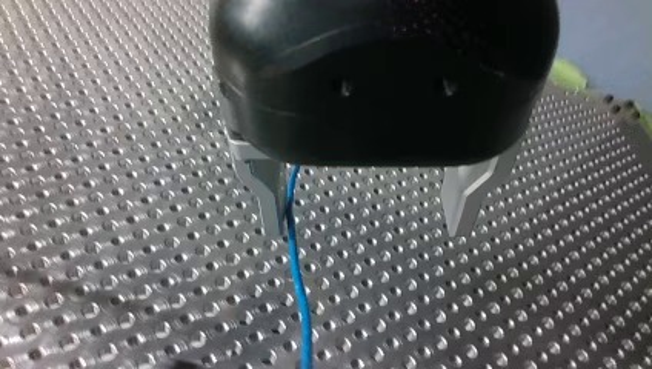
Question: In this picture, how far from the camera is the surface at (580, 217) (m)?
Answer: 0.436 m.

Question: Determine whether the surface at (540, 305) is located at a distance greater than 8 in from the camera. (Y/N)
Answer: Y

